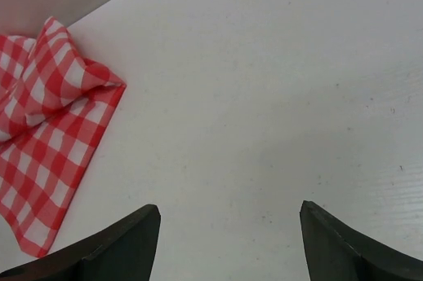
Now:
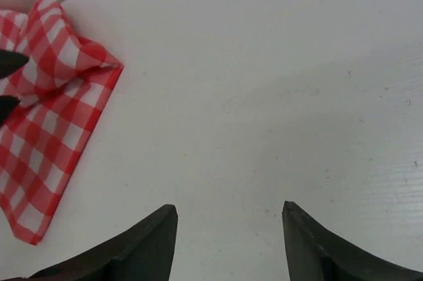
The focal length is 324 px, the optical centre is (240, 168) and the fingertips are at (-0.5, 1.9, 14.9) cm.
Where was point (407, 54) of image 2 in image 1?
[390, 67]
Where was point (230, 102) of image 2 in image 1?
[228, 115]
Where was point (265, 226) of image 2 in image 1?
[262, 231]
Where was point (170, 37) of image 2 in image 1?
[170, 57]
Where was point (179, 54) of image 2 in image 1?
[179, 72]
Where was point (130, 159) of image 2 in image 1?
[132, 172]
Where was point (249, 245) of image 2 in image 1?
[246, 251]
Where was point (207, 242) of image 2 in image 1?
[205, 249]
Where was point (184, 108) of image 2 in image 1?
[184, 123]
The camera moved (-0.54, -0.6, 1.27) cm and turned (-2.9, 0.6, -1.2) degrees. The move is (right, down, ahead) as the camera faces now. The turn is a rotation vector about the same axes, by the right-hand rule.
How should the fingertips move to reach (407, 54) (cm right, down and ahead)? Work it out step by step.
Same point in image 1: (390, 67)
Lens distortion: small
Without the rotation = (390, 67) rotated by (2.9, -0.6, 1.2) degrees = (391, 52)
Shift in x = 391 - 407 = -16 px
Pixels from centre = 391 - 240 = 151 px
Depth = (focal length * move right - pixels from centre * move ahead) / shift = (324 * (-0.54) - 151 * 1.27) / (-16) = (-174.96 - 191.77) / (-16) = -366.73 / (-16) = 22.9 cm
Right of the camera: about 12.0 cm
Down from the camera: about -8.2 cm
From the fingertips = (right, down, depth) - fingertips = (12.0, -8.2, 22.9) - (-0.5, 1.9, 14.9) = (12.5, -10.1, 8.0) cm
Would closing now pinch that exact spot? no
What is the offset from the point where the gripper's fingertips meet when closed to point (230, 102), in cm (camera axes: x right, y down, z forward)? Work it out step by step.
Same point in image 1: (228, 115)
Lens distortion: small
Without the rotation = (228, 115) rotated by (2.9, -0.6, 1.2) degrees = (226, 98)
Shift in x = 226 - 230 = -4 px, too small to triangulate
Estimated depth: about 28.3 cm
Right of the camera = (x - centre x) * depth / focal length = (230 - 240) * 28.3 / 324 = -0.9 cm
Down from the camera = (y - centre y) * depth / focal length = (102 - 168) * 28.3 / 324 = -5.8 cm
From the fingertips = (right, down, depth) - fingertips = (-0.9, -5.8, 28.3) - (-0.5, 1.9, 14.9) = (-0.4, -7.7, 13.4) cm
Would closing now pinch that exact spot? no
